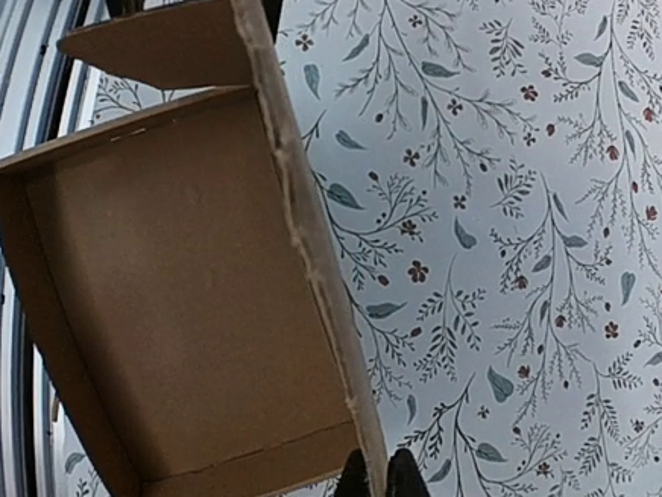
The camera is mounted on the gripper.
The camera depth at the spot at column 649, row 398 is 43.1 cm.
As far as I can tell, the spot at column 356, row 295 is 40.1 cm from the camera.
Between the spot at column 271, row 493 and the spot at column 421, row 81, the distance is 34.4 cm.
Measured from the camera, the spot at column 421, row 81 is 42.3 cm away.
Measured from the camera, the spot at column 179, row 420 is 35.9 cm away.
